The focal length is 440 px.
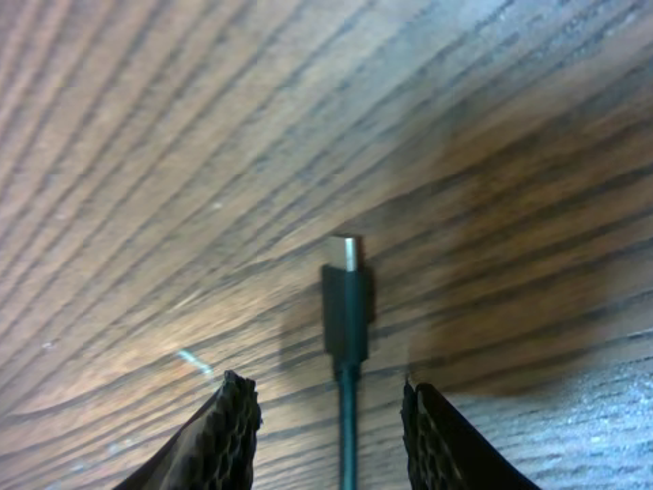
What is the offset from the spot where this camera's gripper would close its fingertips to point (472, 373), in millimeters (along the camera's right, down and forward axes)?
(30, -6, 2)

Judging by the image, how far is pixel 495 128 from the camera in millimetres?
83

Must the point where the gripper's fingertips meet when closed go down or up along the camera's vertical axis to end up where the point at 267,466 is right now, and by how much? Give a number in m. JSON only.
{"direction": "down", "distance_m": 0.030}

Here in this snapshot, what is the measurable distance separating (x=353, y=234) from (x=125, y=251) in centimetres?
7.0

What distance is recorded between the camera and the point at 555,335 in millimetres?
88

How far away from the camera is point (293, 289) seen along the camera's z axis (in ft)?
0.360

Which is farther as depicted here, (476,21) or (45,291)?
(45,291)

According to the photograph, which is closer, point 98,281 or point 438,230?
point 438,230

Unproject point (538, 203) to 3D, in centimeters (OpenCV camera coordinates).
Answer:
(4.1, -0.8, 8.3)

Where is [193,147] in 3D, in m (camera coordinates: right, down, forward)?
(-0.033, -0.024, 0.110)

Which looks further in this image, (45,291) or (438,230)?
(45,291)

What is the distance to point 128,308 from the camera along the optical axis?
5.27 inches

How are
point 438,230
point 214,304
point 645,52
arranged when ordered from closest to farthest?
point 645,52 < point 438,230 < point 214,304

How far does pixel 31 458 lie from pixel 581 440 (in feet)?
0.649

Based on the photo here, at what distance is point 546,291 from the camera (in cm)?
8.7

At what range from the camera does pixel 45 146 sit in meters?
0.129

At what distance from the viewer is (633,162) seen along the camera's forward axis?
7.5 centimetres

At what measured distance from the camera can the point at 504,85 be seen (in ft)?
0.263

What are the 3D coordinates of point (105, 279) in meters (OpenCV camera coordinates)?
(-0.066, 0.010, 0.135)

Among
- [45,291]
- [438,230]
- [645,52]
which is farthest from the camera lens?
[45,291]

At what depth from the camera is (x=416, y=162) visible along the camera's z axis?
3.54 inches

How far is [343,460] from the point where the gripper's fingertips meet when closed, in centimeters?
3.1

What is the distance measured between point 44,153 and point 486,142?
0.122m

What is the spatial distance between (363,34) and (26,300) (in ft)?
0.463

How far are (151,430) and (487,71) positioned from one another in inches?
5.63

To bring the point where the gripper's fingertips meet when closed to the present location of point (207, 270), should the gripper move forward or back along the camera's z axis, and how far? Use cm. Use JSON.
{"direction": "forward", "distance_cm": 2.4}

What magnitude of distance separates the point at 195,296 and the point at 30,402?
0.324 feet
